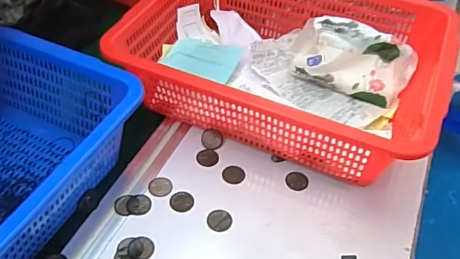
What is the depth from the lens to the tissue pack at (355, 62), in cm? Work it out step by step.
Edge pixels: (300, 33), (410, 79)
Physical size across the line of sight ≈ 16.2 cm
Apparent size = √((410 − 300)² + (79 − 33)²) = 119 px
Focal length ≈ 450 px
Depth = focal length × physical size ÷ apparent size = 450 × 16.2 ÷ 119 = 61.3 cm
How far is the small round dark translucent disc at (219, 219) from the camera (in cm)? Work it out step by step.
Edge pixels: (206, 221), (232, 221)
Physical size across the line of sight ≈ 2.9 cm
Apparent size = 232 − 206 = 26 px
Depth = focal length × physical size ÷ apparent size = 450 × 2.9 ÷ 26 = 50.2 cm
